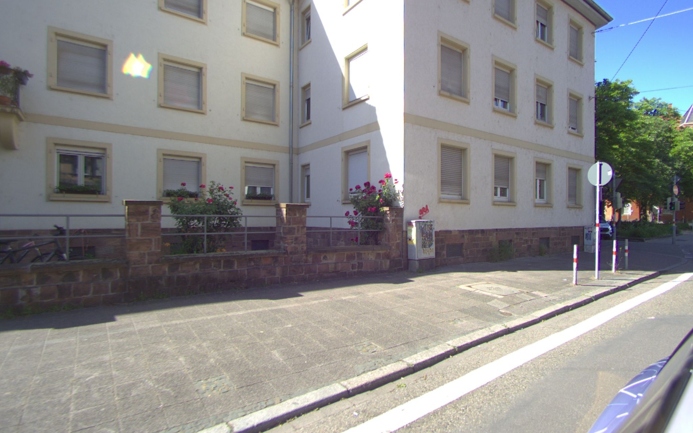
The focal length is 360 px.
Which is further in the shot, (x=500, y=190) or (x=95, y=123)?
(x=500, y=190)

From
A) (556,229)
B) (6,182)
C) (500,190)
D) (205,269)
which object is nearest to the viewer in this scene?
(205,269)

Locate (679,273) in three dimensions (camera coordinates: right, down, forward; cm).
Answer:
(997, 164, 1094)

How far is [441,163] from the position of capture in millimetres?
10336

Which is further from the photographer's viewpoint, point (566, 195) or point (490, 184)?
point (566, 195)

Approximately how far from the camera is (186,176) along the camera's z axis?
12141 millimetres

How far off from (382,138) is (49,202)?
9.46m

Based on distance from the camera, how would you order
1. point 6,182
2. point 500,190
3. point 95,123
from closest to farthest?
point 6,182 < point 95,123 < point 500,190

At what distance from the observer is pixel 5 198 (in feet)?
30.9

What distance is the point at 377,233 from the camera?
9953 mm

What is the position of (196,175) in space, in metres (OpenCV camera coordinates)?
(-5.16, -1.36, 12.33)

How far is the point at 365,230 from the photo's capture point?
981 cm

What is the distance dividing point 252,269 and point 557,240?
1245 cm

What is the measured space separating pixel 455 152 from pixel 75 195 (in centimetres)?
1115

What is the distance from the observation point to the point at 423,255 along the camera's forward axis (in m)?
9.38

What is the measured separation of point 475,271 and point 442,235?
1304mm

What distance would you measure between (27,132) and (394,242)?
404 inches

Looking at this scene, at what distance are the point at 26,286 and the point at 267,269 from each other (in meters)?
3.67

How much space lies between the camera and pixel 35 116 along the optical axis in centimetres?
972

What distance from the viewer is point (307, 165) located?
14.2m

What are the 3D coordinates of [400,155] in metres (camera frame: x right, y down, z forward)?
(1.46, -1.58, 9.63)

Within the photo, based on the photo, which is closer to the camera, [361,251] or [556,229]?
[361,251]

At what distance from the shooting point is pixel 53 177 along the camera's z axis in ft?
32.8
